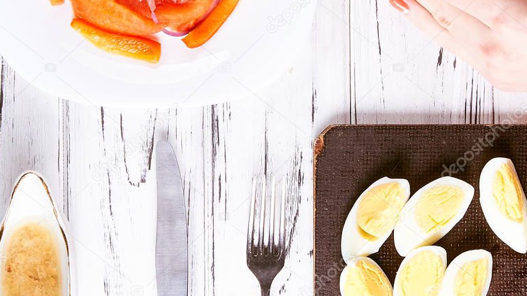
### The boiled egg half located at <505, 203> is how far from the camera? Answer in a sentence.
I'd say 534 millimetres.

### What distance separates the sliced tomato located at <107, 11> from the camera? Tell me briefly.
Maybe 518 millimetres.

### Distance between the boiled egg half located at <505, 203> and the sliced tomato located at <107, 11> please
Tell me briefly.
269 millimetres

